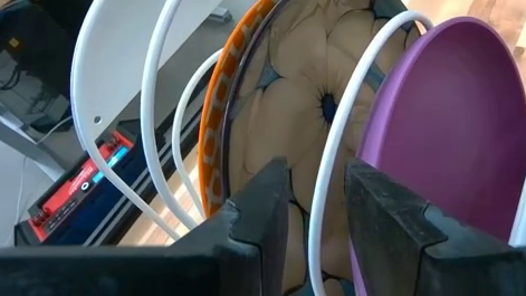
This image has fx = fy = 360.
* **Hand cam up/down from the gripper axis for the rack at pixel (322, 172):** down
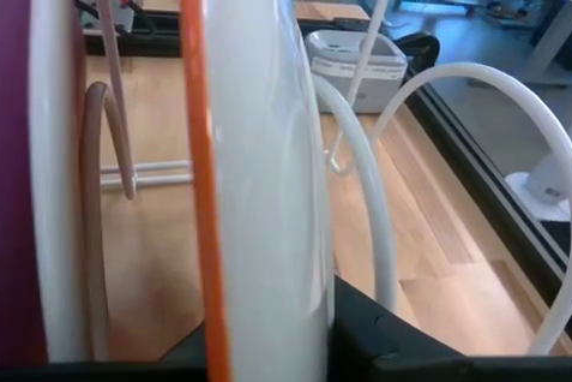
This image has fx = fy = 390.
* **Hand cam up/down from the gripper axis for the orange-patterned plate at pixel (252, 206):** up
